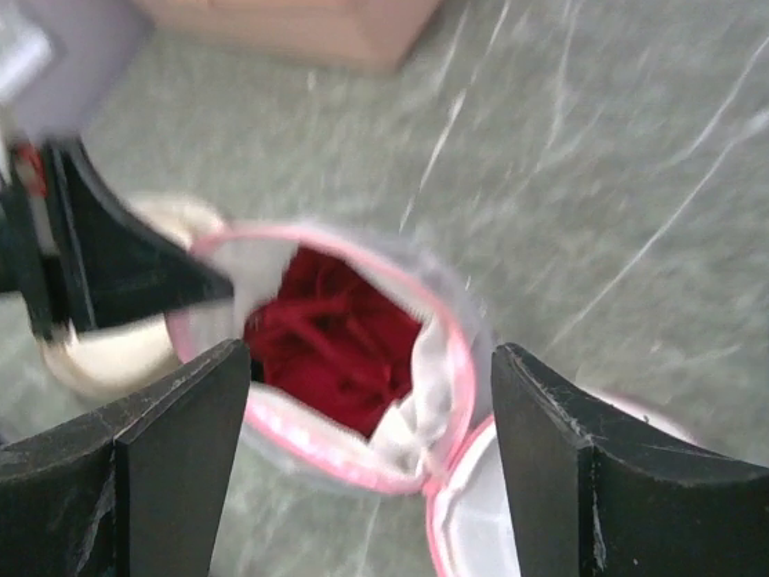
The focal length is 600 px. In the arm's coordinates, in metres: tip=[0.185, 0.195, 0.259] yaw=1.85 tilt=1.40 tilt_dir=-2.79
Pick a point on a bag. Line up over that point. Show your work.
Bag: at (340, 280)
Spot straight below the gripper: (558, 507)
Error right in the image ≈ -0.093 m
Error up in the image ≈ 0.119 m
Image right, in the arm's axes = (cos(yaw), sin(yaw)) = (cos(1.85), sin(1.85)) = (-0.276, 0.961)
Image up, in the arm's axes = (-sin(yaw), cos(yaw)) = (-0.961, -0.276)
Move = error right × image right + error up × image up = -0.093 × (-0.276, 0.961) + 0.119 × (-0.961, -0.276) = (-0.089, -0.122) m
Target = tip + move = (0.185, 0.195) + (-0.089, -0.122) = (0.096, 0.073) m
Length of the move = √((-0.089)² + (-0.122)²) = 0.151 m
Lined up before moving (within 0.02 m)? 0.151 ≥ 0.02, so no
